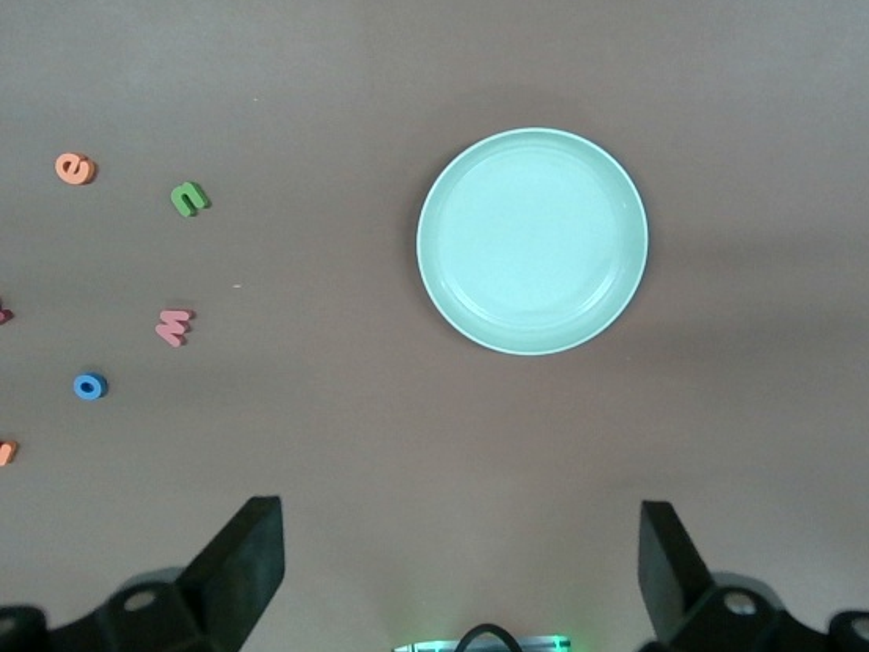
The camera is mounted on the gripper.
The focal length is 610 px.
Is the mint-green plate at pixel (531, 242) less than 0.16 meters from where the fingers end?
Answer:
No.
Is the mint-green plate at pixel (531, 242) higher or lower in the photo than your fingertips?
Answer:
Higher.
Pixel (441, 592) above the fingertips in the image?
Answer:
No.
